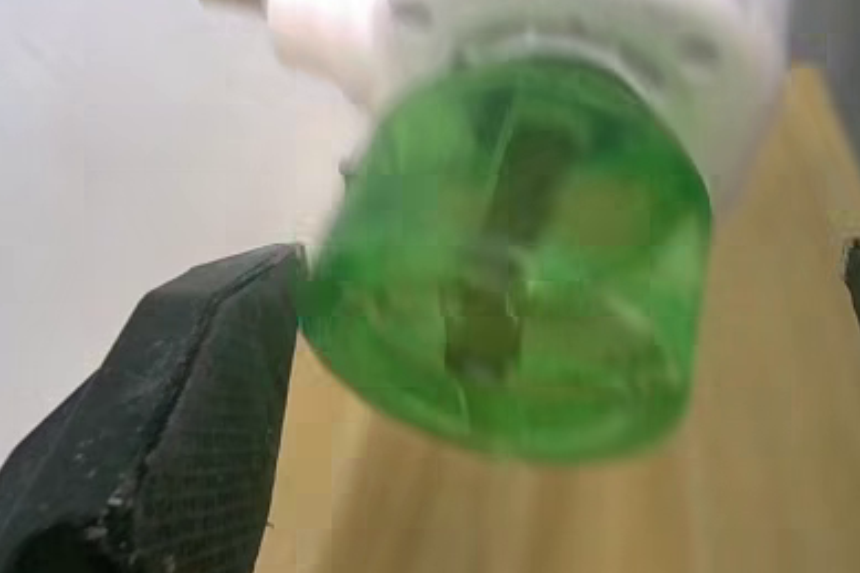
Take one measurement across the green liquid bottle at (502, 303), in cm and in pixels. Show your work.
Actual size ≈ 4.3 cm
Opposite edges: (477, 447), (545, 61)
Apparent size = √((545 - 477)² + (447 - 61)²) = 392 px
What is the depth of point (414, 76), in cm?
11.1
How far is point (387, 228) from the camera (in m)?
0.088
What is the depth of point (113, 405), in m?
0.065
